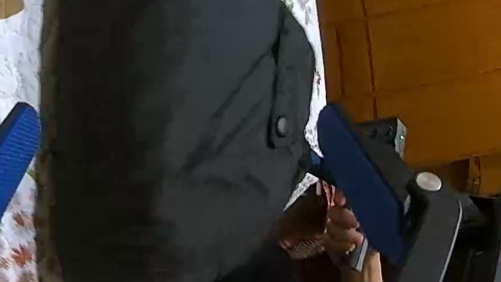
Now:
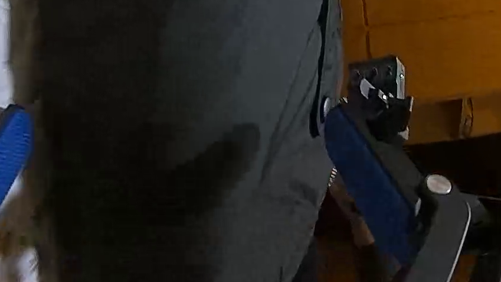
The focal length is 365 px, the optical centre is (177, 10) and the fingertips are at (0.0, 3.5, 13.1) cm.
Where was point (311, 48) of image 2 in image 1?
[259, 71]
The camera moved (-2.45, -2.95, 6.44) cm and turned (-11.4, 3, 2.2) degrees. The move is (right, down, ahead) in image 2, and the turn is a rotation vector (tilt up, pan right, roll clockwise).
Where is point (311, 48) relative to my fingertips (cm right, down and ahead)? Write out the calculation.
Same point in image 1: (259, 71)
Lens distortion: small
Corrected for the turn = (259, 71) rotated by (11.4, -3, -2.2) degrees = (239, -5)
Shift in x = 239 - 311 = -72 px
Pixels from centre = 239 - 177 = 62 px
Depth = (focal length * move right - pixels from centre * move ahead) / shift = (365 * (-2.45) - 62 * 6.44) / (-72) = (-894.25 - 399.28) / (-72) = -1293.53 / (-72) = 18.0 cm
Right of the camera ≈ 6.9 cm
Down from the camera ≈ 1.9 cm
Offset = (right, down, depth) - fingertips = (6.9, 1.9, 18.0) - (0.0, 3.5, 13.1) = (6.9, -1.6, 4.9) cm
Would the fingertips close on that exact spot? no
